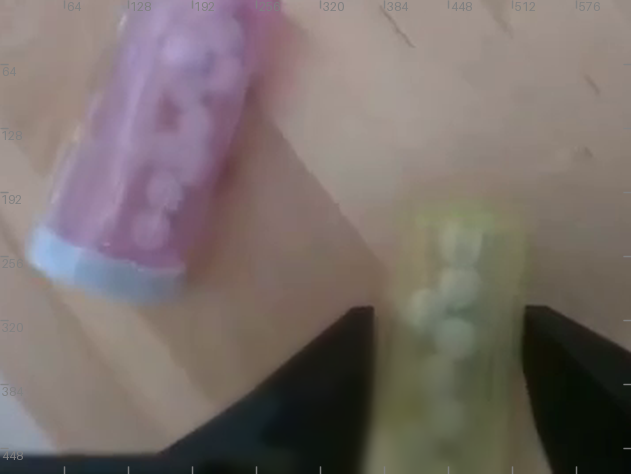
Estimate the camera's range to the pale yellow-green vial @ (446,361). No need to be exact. I'd say 4 inches.
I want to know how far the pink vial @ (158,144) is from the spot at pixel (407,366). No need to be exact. roughly 2 inches
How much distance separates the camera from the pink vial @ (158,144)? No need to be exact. That's 4 inches.
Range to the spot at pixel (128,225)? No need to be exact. That's 4 inches.
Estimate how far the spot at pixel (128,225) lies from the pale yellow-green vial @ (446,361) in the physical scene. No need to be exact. I'd say 2 inches.
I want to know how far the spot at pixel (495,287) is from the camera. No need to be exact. I'd say 4 inches.
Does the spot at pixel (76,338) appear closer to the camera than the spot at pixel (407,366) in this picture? Nope
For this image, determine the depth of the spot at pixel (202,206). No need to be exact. Around 4 inches.
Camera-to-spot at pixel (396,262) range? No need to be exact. The depth is 4 inches.
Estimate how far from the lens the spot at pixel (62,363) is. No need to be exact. It's roughly 5 inches from the lens.
